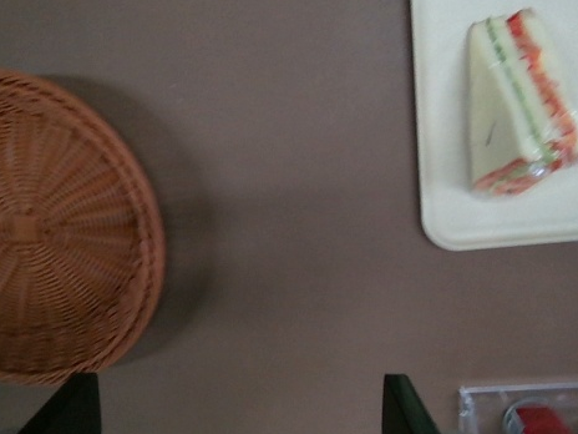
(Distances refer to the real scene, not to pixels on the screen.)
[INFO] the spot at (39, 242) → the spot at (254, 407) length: 274 mm
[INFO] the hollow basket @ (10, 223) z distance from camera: 461 mm
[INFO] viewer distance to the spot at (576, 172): 427 mm
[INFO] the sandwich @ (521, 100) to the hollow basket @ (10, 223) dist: 463 mm
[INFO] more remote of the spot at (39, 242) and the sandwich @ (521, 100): The spot at (39, 242)
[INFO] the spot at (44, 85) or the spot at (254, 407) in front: The spot at (44, 85)
